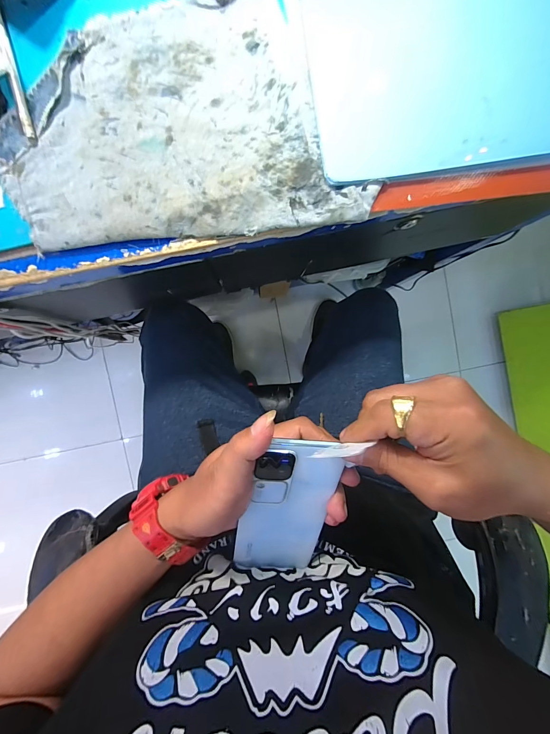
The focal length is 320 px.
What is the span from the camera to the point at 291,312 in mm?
1085

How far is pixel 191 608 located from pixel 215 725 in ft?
0.239

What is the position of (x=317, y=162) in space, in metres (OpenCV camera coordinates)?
(0.038, -0.185, 0.285)

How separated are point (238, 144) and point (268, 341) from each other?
82.5 cm

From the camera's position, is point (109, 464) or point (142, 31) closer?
point (142, 31)

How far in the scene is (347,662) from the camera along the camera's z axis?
0.214 m

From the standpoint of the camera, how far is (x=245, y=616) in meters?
0.244

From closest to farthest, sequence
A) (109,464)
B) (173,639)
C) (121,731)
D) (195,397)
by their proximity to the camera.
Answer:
(121,731) < (173,639) < (195,397) < (109,464)

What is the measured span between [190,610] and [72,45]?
477 millimetres

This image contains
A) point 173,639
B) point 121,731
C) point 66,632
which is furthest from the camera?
point 66,632

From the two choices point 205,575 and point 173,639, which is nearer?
point 173,639

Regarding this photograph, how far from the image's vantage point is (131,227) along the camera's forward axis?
281mm

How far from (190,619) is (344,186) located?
0.382 meters

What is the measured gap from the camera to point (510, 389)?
1107 mm

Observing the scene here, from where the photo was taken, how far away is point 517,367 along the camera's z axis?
1.044 metres

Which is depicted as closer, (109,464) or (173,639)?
(173,639)

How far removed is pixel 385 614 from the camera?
0.234 metres

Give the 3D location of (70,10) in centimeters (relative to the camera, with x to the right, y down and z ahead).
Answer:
(-17.6, -30.7, 27.2)

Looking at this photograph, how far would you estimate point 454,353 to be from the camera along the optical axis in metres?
1.128

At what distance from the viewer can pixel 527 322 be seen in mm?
970

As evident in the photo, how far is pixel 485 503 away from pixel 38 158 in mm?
434

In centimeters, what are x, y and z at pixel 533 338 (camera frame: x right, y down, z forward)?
(79.2, -8.7, 96.6)

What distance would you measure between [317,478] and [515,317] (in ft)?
3.559
